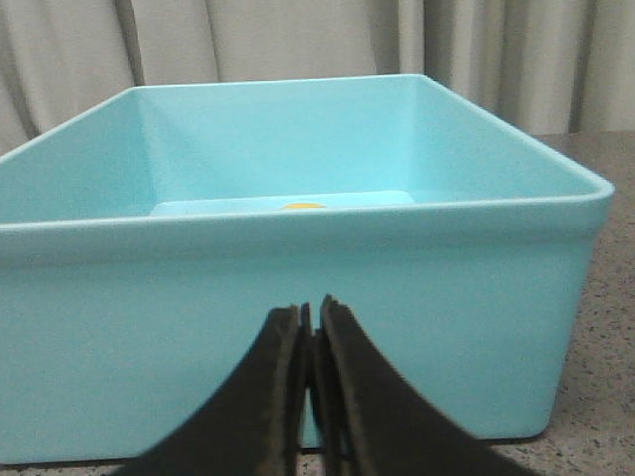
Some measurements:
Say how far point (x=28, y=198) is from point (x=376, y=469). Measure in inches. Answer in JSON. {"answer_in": 10.4}
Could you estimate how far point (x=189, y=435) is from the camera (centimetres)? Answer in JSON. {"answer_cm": 7.2}
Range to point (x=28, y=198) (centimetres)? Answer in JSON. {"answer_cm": 28.0}
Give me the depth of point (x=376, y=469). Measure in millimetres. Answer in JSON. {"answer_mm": 64}
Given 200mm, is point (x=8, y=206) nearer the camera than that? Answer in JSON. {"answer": false}
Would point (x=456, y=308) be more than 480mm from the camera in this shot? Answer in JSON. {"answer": false}
